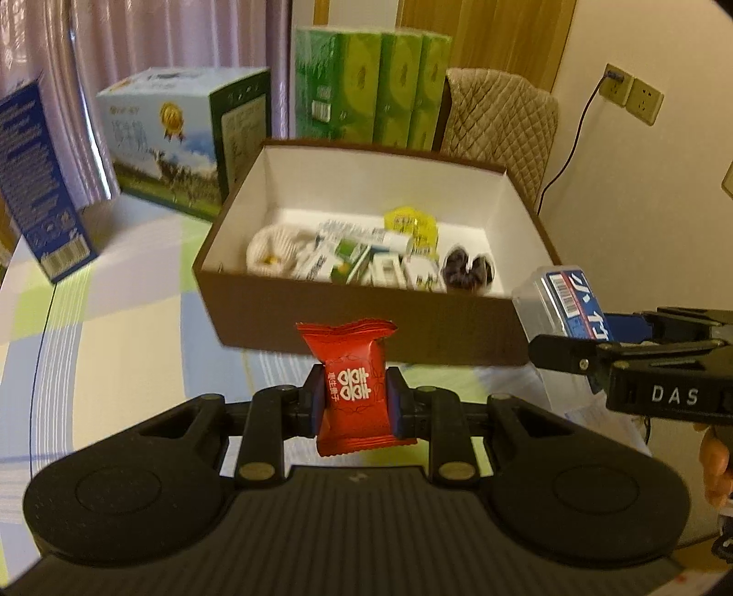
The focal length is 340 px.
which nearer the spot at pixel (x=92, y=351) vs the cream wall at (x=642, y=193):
the spot at pixel (x=92, y=351)
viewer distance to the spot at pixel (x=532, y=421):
8.1 centimetres
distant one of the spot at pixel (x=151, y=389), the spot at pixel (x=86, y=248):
the spot at pixel (x=86, y=248)
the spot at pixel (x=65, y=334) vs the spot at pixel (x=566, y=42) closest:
the spot at pixel (x=65, y=334)
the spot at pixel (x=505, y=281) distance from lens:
41.9 centimetres
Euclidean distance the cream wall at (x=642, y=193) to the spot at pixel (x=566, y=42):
43.6 centimetres
